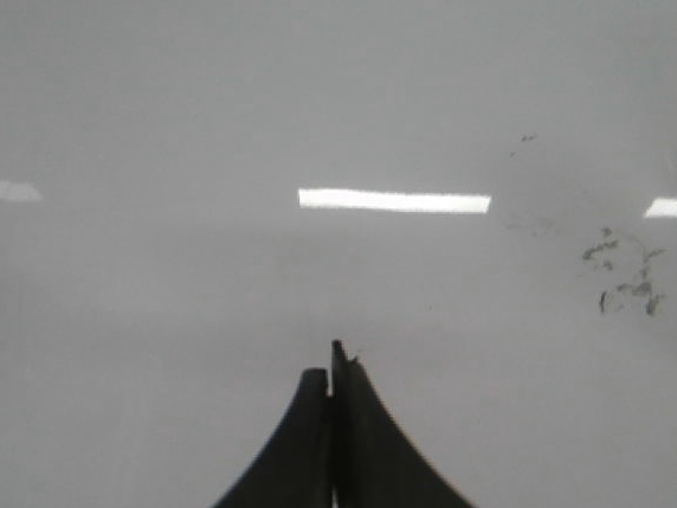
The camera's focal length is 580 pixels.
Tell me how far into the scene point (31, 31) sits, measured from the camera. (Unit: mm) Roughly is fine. 379mm
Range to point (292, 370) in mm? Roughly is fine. 393mm
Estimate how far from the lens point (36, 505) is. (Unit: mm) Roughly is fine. 405mm
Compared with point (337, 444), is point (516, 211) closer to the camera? no
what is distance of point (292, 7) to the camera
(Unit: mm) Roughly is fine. 378mm
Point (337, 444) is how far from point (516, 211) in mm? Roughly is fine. 321mm
